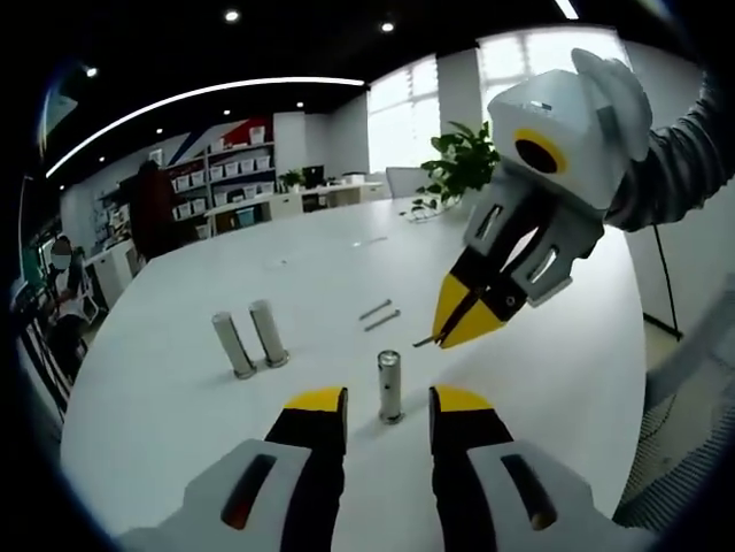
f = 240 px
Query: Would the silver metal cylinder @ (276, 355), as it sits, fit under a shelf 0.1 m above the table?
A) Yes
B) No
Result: A
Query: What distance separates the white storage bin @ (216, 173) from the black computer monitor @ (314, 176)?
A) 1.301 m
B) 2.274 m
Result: B
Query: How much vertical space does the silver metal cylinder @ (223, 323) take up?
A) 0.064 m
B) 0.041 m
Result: A
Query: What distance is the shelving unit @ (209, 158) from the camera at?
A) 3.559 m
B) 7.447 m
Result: A
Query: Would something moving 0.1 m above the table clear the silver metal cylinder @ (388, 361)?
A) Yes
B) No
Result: A
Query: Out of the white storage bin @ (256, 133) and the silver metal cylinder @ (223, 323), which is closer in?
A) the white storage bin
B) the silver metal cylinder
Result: B
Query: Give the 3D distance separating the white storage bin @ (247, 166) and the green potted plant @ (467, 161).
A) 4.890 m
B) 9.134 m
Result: A
